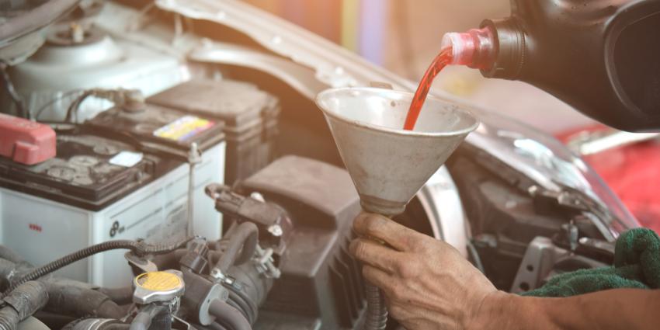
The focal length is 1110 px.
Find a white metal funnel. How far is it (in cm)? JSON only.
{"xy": [389, 144], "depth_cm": 101.6}
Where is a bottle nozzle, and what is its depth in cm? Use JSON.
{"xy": [472, 47], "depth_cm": 110.5}
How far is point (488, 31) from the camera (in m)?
1.113
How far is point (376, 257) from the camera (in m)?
1.101
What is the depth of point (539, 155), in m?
1.486
